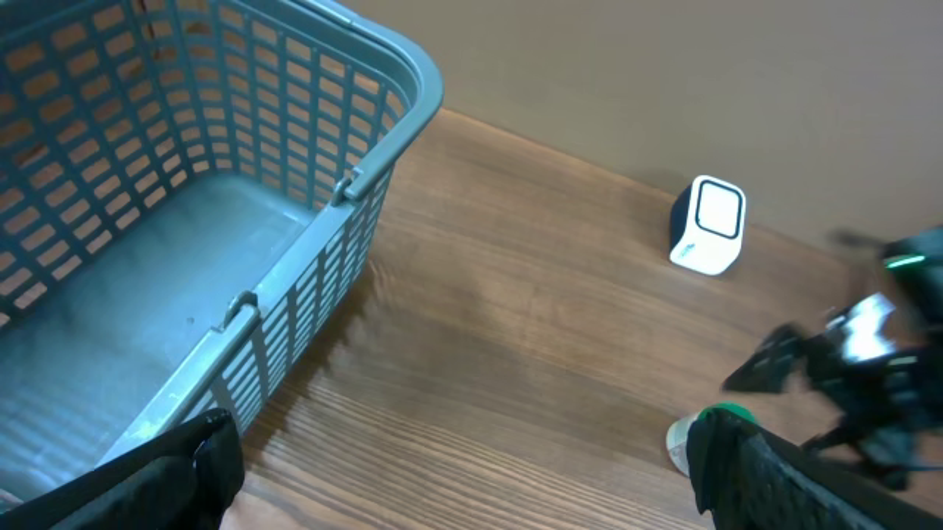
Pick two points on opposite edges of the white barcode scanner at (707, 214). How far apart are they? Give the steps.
Physical size ≈ 14.4 cm
Edge pixels: (701, 272), (712, 177)
Size in pixels = √((712 - 701)² + (272 - 177)²) = 96 px
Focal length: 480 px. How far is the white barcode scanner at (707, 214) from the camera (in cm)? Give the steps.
Distance from the camera = focal length · physical size / size in pixels = 480 · 14.4 / 96 = 72.0 cm
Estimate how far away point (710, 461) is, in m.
0.093
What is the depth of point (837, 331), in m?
0.440
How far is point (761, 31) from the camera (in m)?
0.595
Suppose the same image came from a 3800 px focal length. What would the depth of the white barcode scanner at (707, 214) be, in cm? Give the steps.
Distance from the camera = focal length · physical size / size in pixels = 3800 · 14.4 / 96 = 570.0 cm
